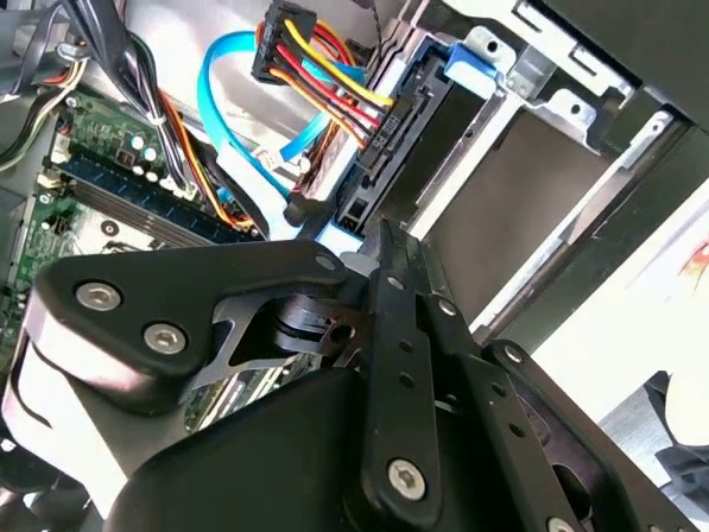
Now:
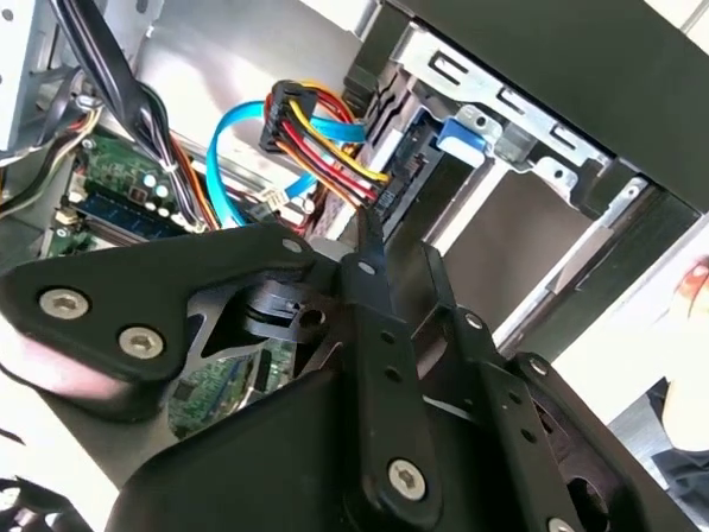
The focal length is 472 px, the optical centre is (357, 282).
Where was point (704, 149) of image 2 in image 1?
out of view
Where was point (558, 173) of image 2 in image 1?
[575, 109]
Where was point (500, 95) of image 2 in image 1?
[516, 10]
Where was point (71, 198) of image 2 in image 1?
[54, 159]
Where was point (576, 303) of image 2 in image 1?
[593, 253]
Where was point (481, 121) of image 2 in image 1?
[493, 47]
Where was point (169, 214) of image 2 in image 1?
[157, 179]
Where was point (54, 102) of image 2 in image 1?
[30, 45]
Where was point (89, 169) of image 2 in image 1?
[74, 130]
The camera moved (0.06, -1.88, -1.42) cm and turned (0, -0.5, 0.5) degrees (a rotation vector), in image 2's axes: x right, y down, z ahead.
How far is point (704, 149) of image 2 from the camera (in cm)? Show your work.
In image 1: out of view, so can't triangulate
Depth ≈ 15.0 cm
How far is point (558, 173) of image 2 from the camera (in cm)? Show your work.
In image 1: (575, 109)
Lens distortion: small
Without the rotation = (575, 109) rotated by (0, 0.5, -0.5) degrees = (578, 106)
Parallax in y = 106 - 173 = -67 px
Pixels from centre = 106 - 282 = -176 px
Depth = (focal length · move down - pixels from centre · move ahead) / parallax = (472 · (-1.88) - (-176) · (-1.42)) / (-67) = (-887.36 - 249.92) / (-67) = -1137.28 / (-67) = 17.0 cm
